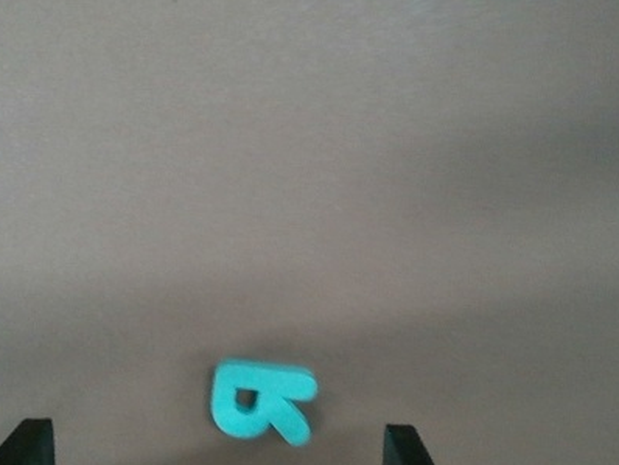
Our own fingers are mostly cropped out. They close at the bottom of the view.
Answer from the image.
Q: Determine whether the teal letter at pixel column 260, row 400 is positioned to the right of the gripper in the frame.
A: Yes
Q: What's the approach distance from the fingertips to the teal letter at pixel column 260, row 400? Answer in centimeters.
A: 3.8 cm
